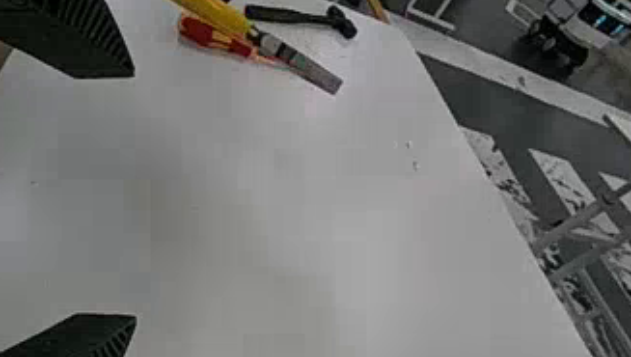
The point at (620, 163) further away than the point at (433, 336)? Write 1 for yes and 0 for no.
1
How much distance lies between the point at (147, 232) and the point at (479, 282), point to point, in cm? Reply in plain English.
Straight-line distance, the point at (147, 232) to the point at (479, 282): 34 cm.
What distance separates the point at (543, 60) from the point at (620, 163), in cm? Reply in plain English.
In the real scene, the point at (543, 60) and the point at (620, 163) are separated by 164 cm, point to point.
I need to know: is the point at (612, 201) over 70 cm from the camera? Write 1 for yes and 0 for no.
1
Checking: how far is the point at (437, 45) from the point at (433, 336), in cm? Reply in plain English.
In the real scene, the point at (437, 45) and the point at (433, 336) are separated by 337 cm, point to point.
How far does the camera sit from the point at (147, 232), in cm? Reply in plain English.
The range from the camera to the point at (147, 232) is 31 cm.
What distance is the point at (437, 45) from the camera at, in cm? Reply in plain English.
The distance from the camera to the point at (437, 45) is 341 cm.
